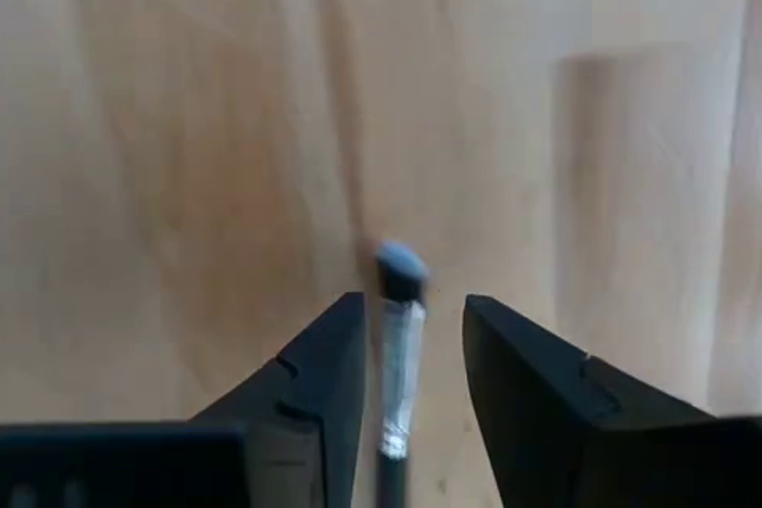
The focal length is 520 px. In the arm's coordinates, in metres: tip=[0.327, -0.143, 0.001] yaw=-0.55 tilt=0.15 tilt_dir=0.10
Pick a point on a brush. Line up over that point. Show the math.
Brush: at (399, 318)
Where the gripper would land: (414, 292)
Error right in the image ≈ -0.004 m
Error up in the image ≈ -0.006 m
Image right, in the arm's axes = (cos(yaw), sin(yaw)) = (cos(-0.55), sin(-0.55)) = (0.853, -0.523)
Image up, in the arm's axes = (-sin(yaw), cos(yaw)) = (0.523, 0.853)
Move = error right × image right + error up × image up = -0.004 × (0.853, -0.523) + (-0.006) × (0.523, 0.853) = (-0.007, -0.003) m
New position = tip + move = (0.327, -0.143) + (-0.007, -0.003) = (0.320, -0.146) m
Length of the move = √((-0.007)² + (-0.003)²) = 0.008 m
Lined up already (within 0.02 m)? 0.008 < 0.02, so yes
